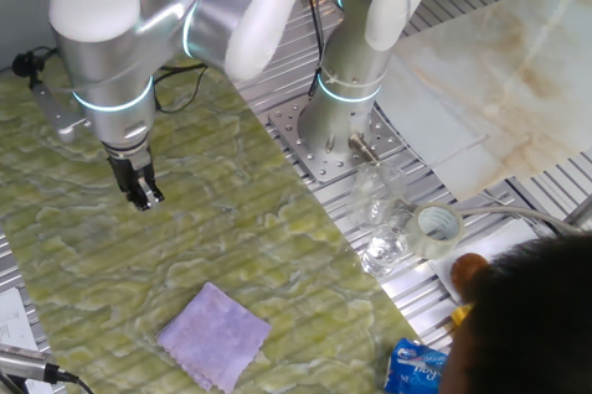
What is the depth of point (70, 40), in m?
0.597
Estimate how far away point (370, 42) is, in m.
0.986
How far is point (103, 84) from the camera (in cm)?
65.0
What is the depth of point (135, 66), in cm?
64.9
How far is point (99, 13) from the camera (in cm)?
56.4
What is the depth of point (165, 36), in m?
0.646
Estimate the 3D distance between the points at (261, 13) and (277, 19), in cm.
2.6
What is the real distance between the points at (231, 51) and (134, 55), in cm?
10.7
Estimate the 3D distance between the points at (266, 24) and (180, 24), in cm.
9.7
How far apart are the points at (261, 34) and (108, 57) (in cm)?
16.9
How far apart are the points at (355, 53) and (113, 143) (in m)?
0.507
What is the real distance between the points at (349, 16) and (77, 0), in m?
0.567
